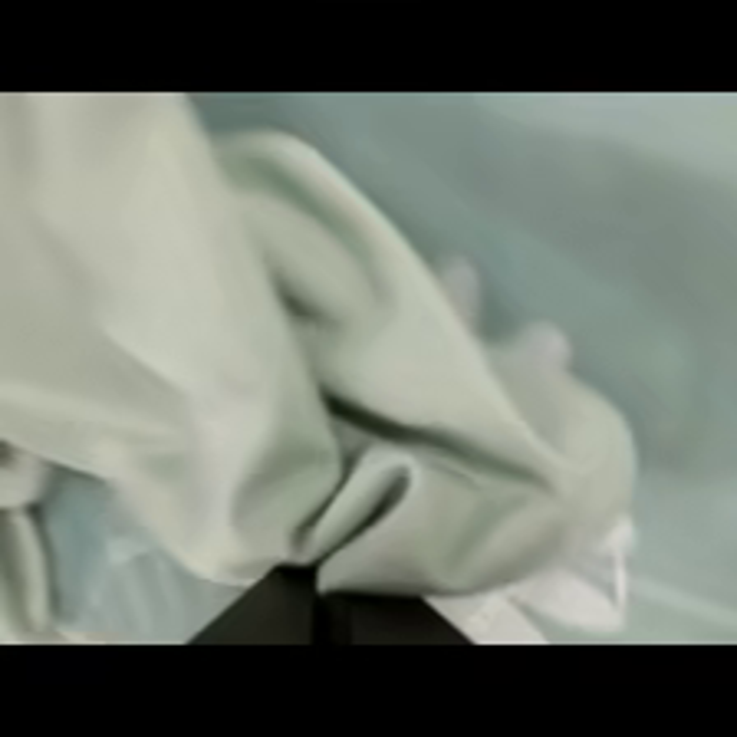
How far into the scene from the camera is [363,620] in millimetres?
142
